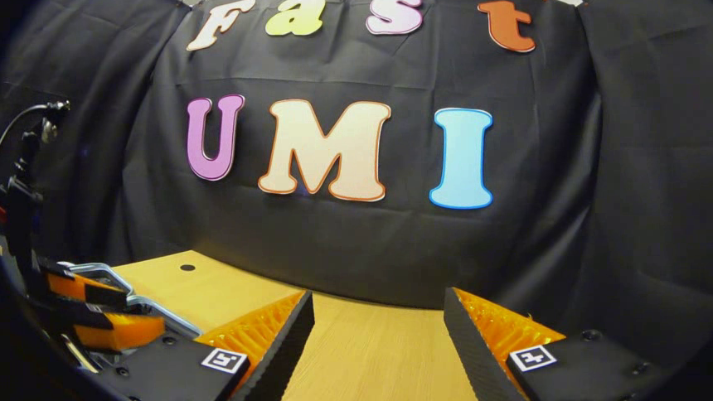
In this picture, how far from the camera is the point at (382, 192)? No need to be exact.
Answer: The point at (382, 192) appears at a camera distance of 72 cm.
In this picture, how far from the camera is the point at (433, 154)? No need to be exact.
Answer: The point at (433, 154) appears at a camera distance of 70 cm.
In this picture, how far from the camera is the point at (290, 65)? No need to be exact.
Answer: The point at (290, 65) appears at a camera distance of 76 cm.
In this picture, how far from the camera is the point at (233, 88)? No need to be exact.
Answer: The point at (233, 88) appears at a camera distance of 78 cm.
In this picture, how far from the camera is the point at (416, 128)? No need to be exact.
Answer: The point at (416, 128) appears at a camera distance of 71 cm.
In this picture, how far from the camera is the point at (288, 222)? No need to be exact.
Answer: The point at (288, 222) appears at a camera distance of 77 cm.
